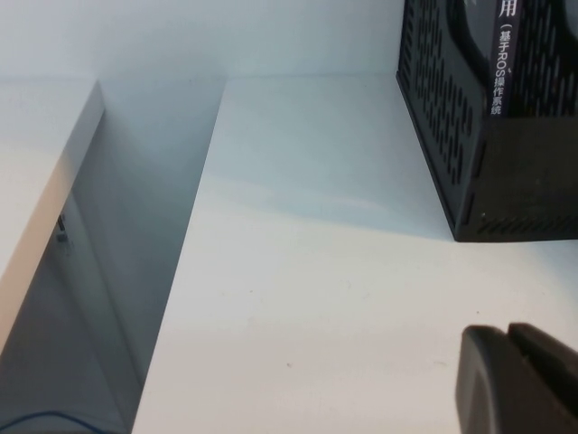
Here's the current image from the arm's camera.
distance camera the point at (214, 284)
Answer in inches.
13.8in or so.
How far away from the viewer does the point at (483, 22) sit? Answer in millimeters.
The point at (483, 22) sits about 343mm away.
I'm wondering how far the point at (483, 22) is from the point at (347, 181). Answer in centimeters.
About 15.2cm.
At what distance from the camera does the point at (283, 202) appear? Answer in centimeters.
The camera is 41.9cm from the point at (283, 202).
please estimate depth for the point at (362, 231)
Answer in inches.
Depth: 15.4in.
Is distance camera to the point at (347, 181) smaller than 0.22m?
nope
